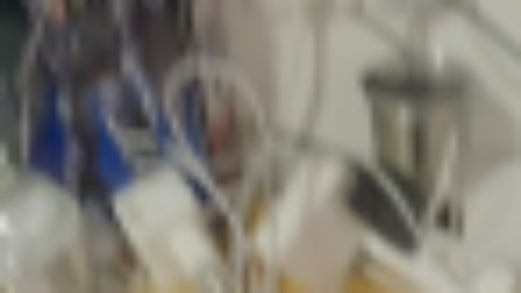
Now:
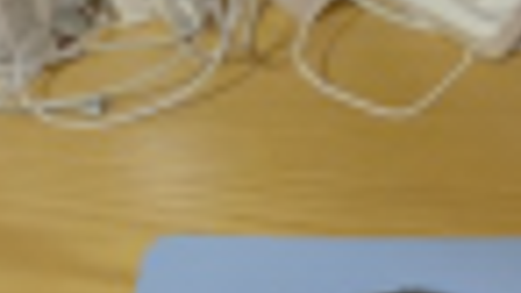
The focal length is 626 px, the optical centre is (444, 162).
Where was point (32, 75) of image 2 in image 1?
out of view
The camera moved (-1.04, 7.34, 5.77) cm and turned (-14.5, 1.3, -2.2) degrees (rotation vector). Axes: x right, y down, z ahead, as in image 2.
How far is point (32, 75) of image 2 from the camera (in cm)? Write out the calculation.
Same point in image 1: out of view, so can't triangulate
Depth by eye: about 35.9 cm
